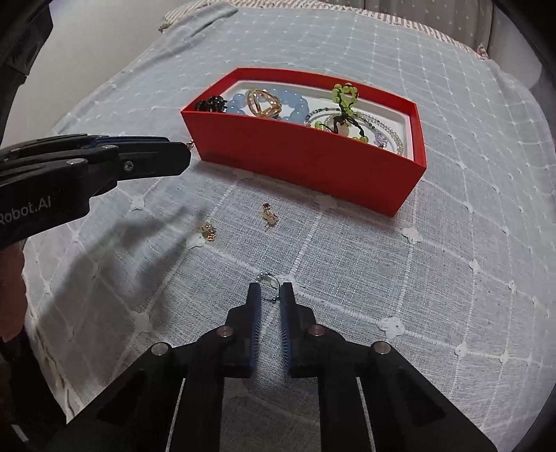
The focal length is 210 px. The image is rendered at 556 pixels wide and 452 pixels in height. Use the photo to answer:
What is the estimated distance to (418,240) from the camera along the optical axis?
0.13 meters

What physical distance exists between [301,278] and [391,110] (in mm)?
165

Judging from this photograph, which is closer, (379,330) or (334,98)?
(379,330)

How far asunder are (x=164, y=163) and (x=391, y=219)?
15.7cm

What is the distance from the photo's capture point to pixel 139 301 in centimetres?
12.2

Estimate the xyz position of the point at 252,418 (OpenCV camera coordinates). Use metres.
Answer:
(-0.011, 0.103, 0.087)

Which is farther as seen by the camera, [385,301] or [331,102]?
[331,102]

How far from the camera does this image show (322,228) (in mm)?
146

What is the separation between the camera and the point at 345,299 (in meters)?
0.12

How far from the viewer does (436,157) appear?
180 mm

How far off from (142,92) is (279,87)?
36.1 centimetres

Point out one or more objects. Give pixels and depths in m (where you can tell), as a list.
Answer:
- small silver ring [267,276]
- red box [312,163]: 0.139 m

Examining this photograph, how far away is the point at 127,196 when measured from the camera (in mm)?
169

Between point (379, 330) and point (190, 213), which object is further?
point (190, 213)

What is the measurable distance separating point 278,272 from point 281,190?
2.61 inches

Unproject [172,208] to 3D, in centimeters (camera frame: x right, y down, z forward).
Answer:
(-8.1, -2.2, 16.0)

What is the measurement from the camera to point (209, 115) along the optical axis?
135 mm

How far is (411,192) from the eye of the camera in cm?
15.6
